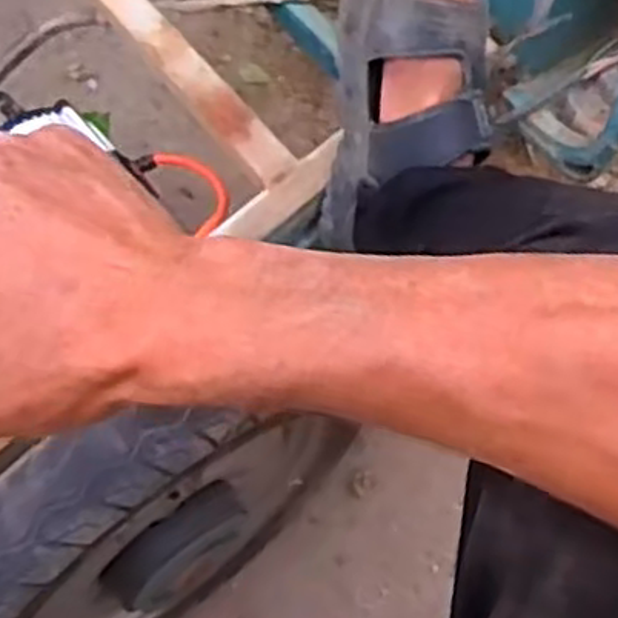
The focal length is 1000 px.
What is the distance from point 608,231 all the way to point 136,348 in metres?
0.18

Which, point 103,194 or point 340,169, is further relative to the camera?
point 340,169

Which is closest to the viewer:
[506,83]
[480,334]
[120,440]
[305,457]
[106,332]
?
[480,334]

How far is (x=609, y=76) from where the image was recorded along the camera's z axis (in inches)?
31.95

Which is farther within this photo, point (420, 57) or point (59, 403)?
point (420, 57)

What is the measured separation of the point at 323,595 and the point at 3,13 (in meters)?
0.82

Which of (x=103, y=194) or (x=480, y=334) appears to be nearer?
(x=480, y=334)

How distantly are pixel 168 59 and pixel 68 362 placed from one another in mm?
552

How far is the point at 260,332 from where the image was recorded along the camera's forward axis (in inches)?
11.73

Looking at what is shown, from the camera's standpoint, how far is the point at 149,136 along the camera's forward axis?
4.012ft

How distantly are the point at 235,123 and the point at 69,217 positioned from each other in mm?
506

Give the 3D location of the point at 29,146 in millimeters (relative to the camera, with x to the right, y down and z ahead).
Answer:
(-87, -51, 338)

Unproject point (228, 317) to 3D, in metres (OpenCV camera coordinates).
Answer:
(-0.023, 0.003, 0.304)

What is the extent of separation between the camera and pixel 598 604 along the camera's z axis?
1.102 ft

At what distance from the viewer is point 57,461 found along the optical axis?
25.49 inches

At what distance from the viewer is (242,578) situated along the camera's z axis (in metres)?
1.03

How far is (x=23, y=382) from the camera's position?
1.026ft

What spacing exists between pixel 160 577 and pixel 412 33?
452mm

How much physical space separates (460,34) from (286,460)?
0.42 metres

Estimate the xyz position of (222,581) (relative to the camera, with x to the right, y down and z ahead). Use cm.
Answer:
(-8.5, 27.2, 100.2)

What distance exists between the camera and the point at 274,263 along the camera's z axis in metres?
0.32

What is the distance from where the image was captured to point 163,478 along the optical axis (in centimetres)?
66.3

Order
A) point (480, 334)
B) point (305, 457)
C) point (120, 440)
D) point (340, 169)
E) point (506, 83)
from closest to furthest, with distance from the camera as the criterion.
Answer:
point (480, 334)
point (120, 440)
point (340, 169)
point (506, 83)
point (305, 457)
